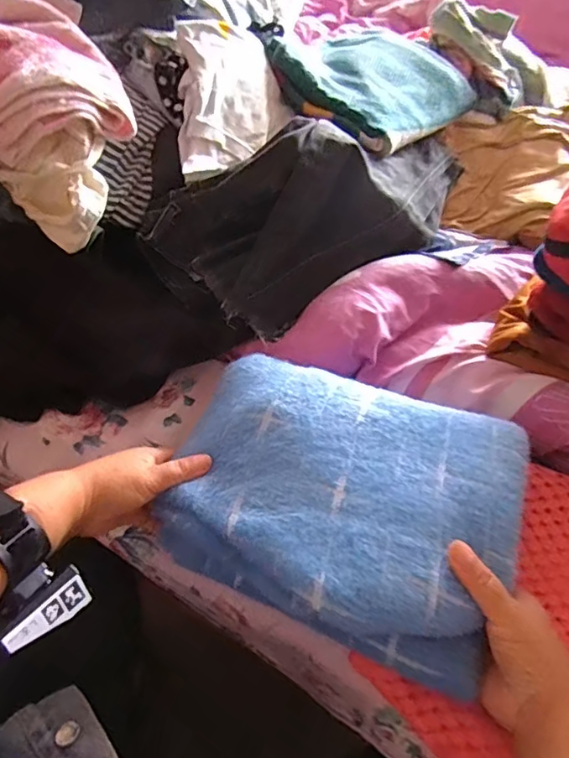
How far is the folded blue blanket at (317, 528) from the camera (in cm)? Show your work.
Edge pixels: (176, 452), (515, 565)
Real span ≈ 28.5 cm
Span in the image = √((515 − 176)² + (565 − 452)²) = 357 px
Focal length ≈ 540 px
Distance from the camera = focal length × real span / span in the image = 540 × 28.5 / 357 = 43.1 cm
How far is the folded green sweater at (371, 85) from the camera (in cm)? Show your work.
Edge pixels: (272, 34), (441, 128)
Real span ≈ 25.0 cm
Span in the image = √((441 − 272)² + (128 − 34)²) = 193 px
Distance from the camera = focal length × real span / span in the image = 540 × 25.0 / 193 = 69.9 cm
